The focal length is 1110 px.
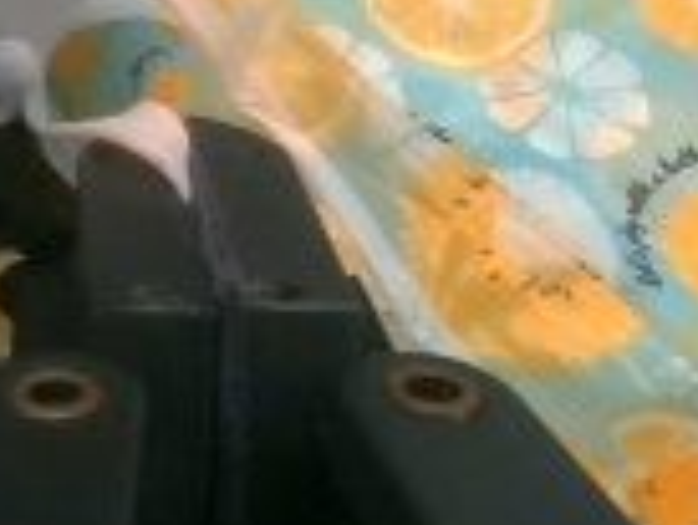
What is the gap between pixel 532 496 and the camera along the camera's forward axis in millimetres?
68

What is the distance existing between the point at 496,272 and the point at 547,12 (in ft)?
0.29

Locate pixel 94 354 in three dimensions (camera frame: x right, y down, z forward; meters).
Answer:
(-0.018, 0.007, 0.079)

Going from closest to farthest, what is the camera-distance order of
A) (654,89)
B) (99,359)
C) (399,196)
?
(99,359)
(399,196)
(654,89)

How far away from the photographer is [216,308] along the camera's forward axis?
3.23 inches

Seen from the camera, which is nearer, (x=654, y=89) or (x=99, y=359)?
(x=99, y=359)

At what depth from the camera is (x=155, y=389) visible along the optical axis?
0.08 meters

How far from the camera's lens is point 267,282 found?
84mm

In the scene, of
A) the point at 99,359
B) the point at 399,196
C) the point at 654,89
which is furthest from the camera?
the point at 654,89

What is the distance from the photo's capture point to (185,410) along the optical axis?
0.268 ft

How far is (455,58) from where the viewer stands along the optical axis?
314 millimetres

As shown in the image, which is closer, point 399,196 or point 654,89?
point 399,196

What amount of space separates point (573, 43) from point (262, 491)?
0.25 m

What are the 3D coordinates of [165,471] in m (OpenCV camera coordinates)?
(-0.013, 0.015, 0.081)

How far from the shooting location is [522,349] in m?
0.27

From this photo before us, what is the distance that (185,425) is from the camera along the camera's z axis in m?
0.08

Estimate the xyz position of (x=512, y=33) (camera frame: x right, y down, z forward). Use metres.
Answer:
(0.043, -0.063, 0.318)

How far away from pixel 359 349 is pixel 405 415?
11mm

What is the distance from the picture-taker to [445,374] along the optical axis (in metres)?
0.08

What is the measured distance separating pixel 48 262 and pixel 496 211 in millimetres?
129

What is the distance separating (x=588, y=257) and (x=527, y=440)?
21.6cm

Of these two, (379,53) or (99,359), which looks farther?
(379,53)
